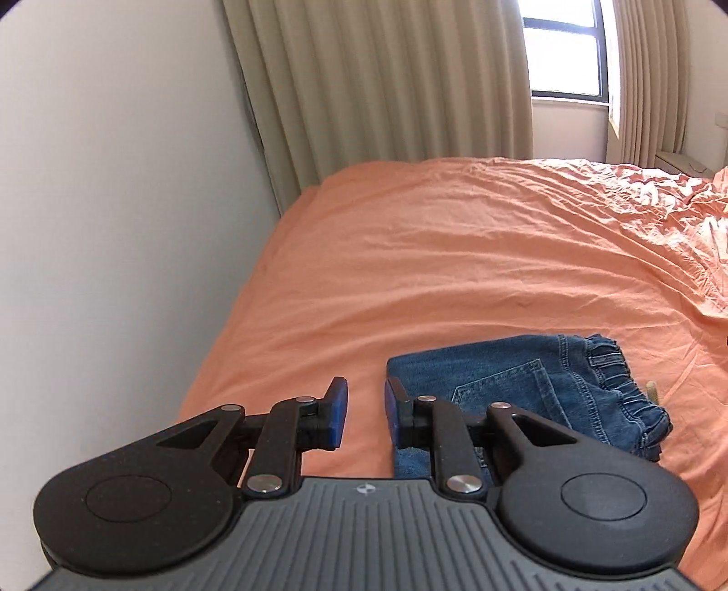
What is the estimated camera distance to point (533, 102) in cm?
145.7

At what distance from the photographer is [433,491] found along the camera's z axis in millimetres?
60

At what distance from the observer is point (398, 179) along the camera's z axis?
98.5 cm

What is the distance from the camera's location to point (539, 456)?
6.5 cm

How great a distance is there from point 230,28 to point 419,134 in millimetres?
1145

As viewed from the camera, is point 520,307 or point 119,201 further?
point 119,201

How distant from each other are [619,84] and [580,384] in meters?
1.90

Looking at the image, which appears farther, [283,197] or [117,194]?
[283,197]

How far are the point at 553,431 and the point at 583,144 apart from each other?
6.982 ft

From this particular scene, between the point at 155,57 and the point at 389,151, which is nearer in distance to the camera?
the point at 155,57

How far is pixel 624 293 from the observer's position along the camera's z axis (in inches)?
19.80

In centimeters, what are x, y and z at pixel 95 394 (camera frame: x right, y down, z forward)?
(-64.7, 21.9, 61.2)

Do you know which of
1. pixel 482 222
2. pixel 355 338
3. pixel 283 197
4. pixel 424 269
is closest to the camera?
pixel 355 338

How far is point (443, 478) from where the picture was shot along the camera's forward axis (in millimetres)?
63

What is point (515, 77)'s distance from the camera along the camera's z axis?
129.1 cm

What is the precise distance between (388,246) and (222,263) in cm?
85.4

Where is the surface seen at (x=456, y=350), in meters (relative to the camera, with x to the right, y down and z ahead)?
(0.116, 0.061, 0.430)

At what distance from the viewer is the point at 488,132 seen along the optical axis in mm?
1490

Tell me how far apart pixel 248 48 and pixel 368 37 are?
603mm

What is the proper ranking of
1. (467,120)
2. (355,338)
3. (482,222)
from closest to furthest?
(355,338) < (482,222) < (467,120)

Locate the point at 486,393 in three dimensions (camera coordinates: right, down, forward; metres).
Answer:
(0.137, 0.102, 0.366)

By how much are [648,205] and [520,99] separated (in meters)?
0.97

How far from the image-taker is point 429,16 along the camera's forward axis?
1166mm
